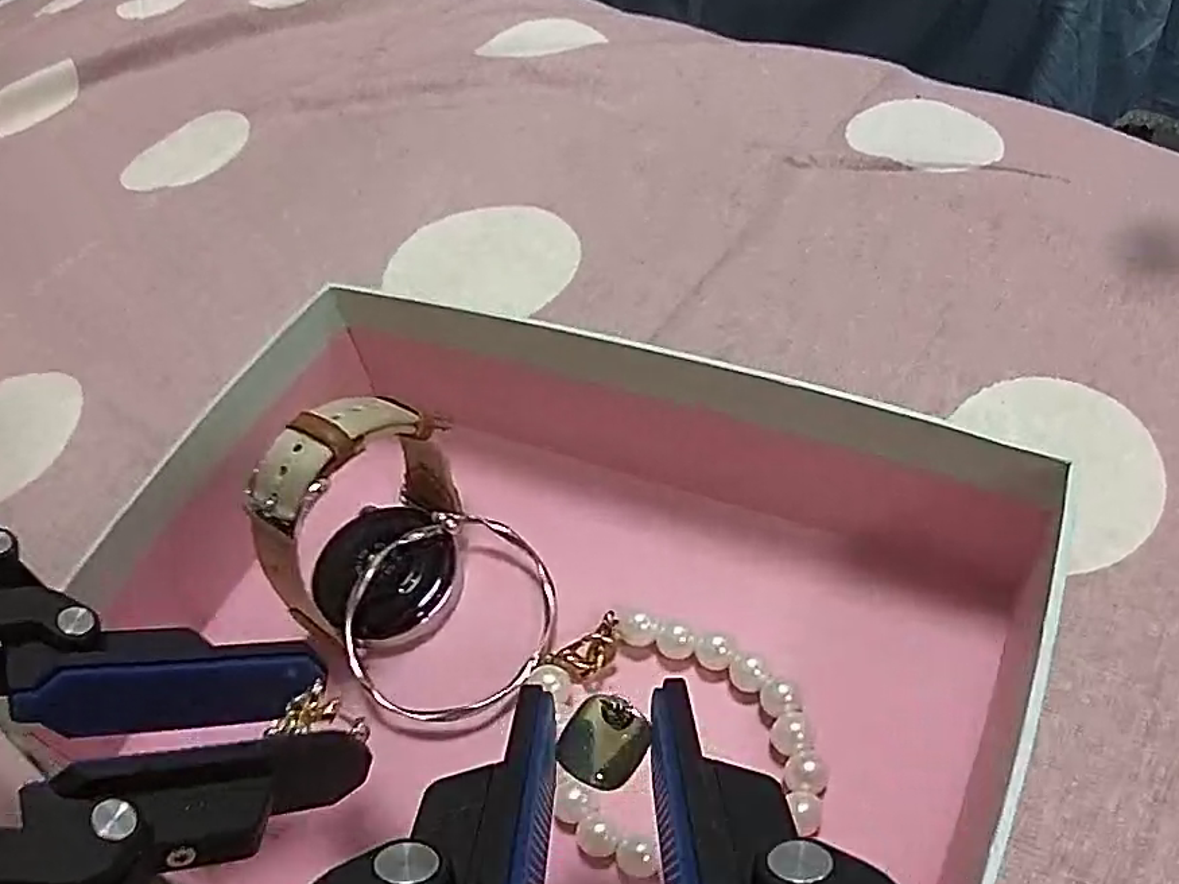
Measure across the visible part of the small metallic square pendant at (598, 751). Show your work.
Physical size ≈ 1.4 cm
Edges: (581, 782), (627, 703)
Apparent size = √((627 − 581)² + (782 − 703)²) = 91 px
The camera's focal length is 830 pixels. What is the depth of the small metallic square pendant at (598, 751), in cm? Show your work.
Depth = focal length × physical size / apparent size = 830 × 1.4 / 91 = 12.8 cm
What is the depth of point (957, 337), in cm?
23.8
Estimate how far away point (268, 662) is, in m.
0.140
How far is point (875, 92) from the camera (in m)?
0.340
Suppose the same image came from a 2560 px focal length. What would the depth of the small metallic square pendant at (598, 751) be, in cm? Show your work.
Depth = focal length × physical size / apparent size = 2560 × 1.4 / 91 = 39.4 cm
